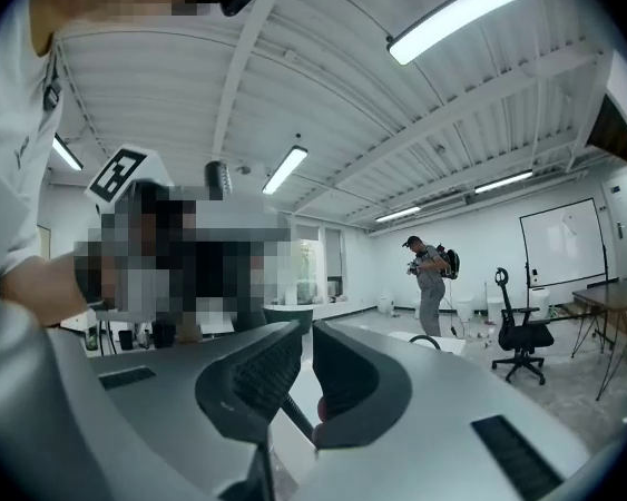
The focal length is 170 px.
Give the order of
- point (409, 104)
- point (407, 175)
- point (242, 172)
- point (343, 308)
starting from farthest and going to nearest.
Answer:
point (343, 308), point (407, 175), point (242, 172), point (409, 104)

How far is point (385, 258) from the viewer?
5266 millimetres

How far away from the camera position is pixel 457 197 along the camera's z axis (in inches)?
115.87

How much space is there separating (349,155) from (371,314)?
13.757 feet

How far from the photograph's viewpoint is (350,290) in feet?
15.712

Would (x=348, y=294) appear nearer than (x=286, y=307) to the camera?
No

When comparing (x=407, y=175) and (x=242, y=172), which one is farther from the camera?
(x=407, y=175)

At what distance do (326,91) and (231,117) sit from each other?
1.045m

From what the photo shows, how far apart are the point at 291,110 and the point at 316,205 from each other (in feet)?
8.429

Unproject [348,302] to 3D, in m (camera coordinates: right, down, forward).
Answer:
(0.985, 1.478, 4.665)

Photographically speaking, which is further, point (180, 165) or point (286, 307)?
point (286, 307)

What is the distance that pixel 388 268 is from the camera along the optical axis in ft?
17.022

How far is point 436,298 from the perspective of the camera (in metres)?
1.869

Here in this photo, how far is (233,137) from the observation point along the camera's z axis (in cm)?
167.9

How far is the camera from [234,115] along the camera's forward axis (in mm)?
1364

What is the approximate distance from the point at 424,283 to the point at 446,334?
1.548 meters

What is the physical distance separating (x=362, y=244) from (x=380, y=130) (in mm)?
3912

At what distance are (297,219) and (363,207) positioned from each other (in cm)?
171.6

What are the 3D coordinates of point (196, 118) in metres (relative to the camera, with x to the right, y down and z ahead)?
(-1.282, -1.446, 1.290)

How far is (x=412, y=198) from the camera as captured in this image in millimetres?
3171

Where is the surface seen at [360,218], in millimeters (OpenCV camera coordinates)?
(1262, -844, 4378)

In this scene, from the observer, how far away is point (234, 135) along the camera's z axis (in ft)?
5.407

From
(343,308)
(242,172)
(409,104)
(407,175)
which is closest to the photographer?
(409,104)
